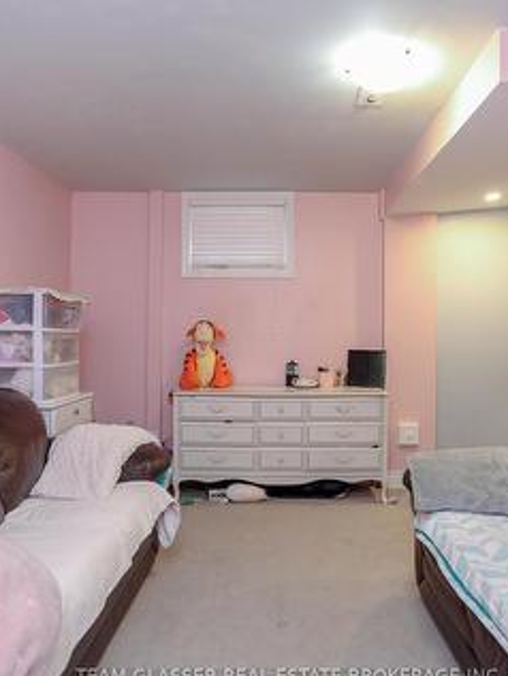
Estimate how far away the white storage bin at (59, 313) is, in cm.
317.6
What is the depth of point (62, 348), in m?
3.178
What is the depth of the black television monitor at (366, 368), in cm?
401.2
